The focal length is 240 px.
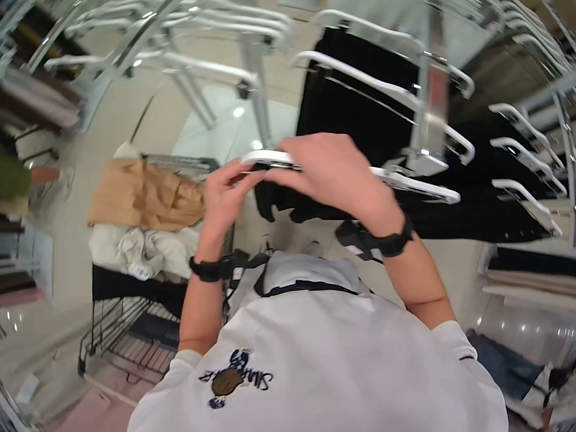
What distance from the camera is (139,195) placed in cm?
60.8

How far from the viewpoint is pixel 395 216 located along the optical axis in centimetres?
26.5

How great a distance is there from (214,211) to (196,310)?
174 mm

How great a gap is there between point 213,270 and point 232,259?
0.125 feet

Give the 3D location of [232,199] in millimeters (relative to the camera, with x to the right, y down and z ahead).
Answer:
(-81, -25, 346)

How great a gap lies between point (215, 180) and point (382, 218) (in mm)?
235

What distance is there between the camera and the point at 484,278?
1.338 metres

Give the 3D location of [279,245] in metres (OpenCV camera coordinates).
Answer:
(-0.054, 0.179, 1.469)

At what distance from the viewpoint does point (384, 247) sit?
283 mm

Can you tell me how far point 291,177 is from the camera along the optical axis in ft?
0.971

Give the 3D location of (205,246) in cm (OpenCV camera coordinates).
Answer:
(-13.0, 4.8, 36.1)

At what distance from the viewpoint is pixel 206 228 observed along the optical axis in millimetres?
358

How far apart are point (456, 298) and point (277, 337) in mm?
2768

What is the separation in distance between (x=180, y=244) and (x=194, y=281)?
1.242 ft

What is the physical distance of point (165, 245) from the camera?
67.3 centimetres

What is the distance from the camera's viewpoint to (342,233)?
0.304 m

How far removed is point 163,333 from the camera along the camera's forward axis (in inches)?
30.18
